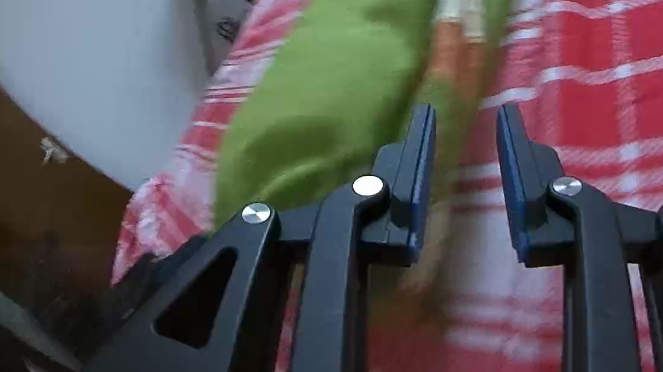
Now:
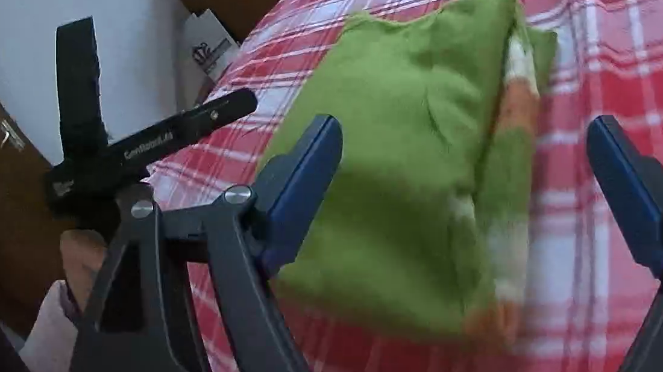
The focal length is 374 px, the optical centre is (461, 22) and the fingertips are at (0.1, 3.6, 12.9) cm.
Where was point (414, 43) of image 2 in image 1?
out of view
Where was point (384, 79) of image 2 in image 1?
[338, 34]
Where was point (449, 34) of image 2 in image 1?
out of view
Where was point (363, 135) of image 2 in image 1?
[310, 99]
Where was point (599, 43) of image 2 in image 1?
out of view
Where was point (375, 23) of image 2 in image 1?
out of view
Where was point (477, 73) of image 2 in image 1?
[413, 20]
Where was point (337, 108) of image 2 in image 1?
[295, 72]
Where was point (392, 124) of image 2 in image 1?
[333, 84]
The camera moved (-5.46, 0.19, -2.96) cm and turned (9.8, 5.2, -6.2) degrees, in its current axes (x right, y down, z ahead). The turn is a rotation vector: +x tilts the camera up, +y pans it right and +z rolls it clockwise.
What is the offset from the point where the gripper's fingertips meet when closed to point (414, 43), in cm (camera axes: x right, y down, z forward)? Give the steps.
Match in image 1: out of view, so can't triangulate
Depth ≈ 29.4 cm
Right of the camera = (x − centre x) × depth ÷ focal length = (414 − 461) × 29.4 ÷ 374 = -3.7 cm
Down from the camera = (y − centre y) × depth ÷ focal length = (43 − 22) × 29.4 ÷ 374 = 1.7 cm
Offset = (right, down, depth) − fingertips = (-3.7, 1.7, 29.4) − (0.1, 3.6, 12.9) = (-3.8, -1.9, 16.5) cm
Would closing now pinch that exact spot? no
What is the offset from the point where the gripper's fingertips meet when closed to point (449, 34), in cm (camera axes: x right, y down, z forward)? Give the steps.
Match in image 1: out of view, so can't triangulate
Depth ≈ 26.4 cm
Right of the camera = (x − centre x) × depth ÷ focal length = (449 − 461) × 26.4 ÷ 374 = -0.8 cm
Down from the camera = (y − centre y) × depth ÷ focal length = (34 − 22) × 26.4 ÷ 374 = 0.8 cm
Offset = (right, down, depth) − fingertips = (-0.8, 0.8, 26.4) − (0.1, 3.6, 12.9) = (-0.9, -2.8, 13.5) cm
Would closing now pinch that exact spot? no
